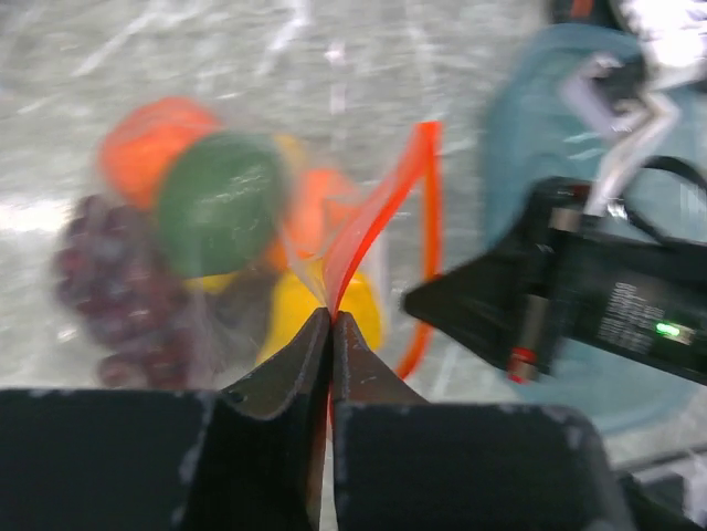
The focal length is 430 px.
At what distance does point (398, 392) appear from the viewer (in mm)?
81

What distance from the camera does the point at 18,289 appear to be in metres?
0.288

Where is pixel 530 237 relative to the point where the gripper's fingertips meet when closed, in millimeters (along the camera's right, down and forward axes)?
(92, -33, 59)

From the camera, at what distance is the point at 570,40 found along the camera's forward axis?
0.377 meters

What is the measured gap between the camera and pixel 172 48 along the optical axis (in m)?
0.324

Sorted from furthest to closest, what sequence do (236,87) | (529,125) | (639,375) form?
(639,375), (529,125), (236,87)

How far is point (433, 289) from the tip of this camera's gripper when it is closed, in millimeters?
128

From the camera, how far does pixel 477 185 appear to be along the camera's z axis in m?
0.429

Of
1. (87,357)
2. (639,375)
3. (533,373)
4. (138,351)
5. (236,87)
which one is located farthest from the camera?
(639,375)

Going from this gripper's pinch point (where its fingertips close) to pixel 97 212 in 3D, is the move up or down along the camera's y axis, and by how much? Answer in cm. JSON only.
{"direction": "up", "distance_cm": 5.5}

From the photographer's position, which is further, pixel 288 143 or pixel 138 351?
pixel 288 143

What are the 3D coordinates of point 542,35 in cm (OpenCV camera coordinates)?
(16.3, -19.9, 36.6)

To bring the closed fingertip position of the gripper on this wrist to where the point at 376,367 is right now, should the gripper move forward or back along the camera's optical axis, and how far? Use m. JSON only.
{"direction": "back", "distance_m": 0.055}

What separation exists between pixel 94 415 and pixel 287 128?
350mm

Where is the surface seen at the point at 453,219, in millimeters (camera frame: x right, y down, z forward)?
(98, -47, 419)

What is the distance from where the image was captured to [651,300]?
18.5cm

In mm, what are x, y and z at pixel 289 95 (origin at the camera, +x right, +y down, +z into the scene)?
(-51, -143, 358)

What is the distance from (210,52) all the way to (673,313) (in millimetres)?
345

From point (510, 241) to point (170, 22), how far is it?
11.66 inches

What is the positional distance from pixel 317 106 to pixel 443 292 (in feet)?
0.670

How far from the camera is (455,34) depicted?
0.420 metres

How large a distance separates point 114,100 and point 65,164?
5.7 cm

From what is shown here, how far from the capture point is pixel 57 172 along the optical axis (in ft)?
0.973

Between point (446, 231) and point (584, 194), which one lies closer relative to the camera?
point (584, 194)

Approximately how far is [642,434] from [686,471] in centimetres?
9.8

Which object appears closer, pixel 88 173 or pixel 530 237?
pixel 530 237

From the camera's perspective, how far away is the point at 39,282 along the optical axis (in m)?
0.293
